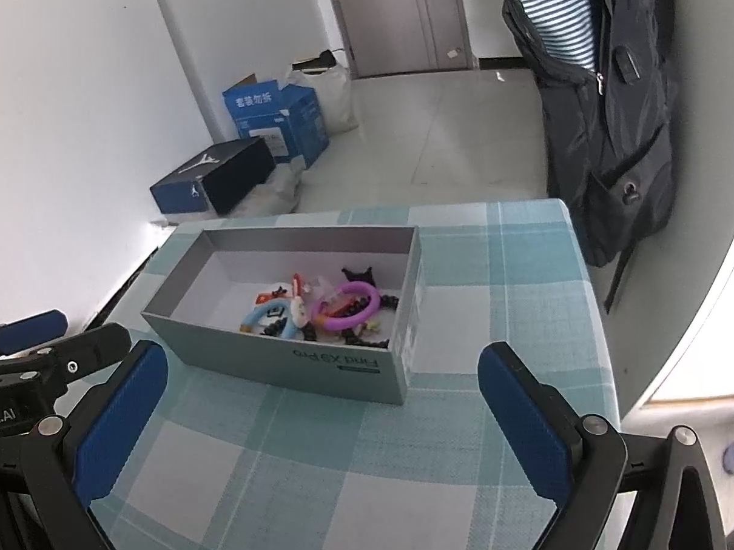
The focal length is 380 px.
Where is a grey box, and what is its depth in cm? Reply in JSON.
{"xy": [201, 302], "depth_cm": 30.4}
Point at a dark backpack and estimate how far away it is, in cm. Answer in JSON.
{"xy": [609, 114], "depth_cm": 30.3}
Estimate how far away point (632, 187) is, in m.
0.30
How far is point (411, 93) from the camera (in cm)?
192.5
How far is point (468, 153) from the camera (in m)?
1.27
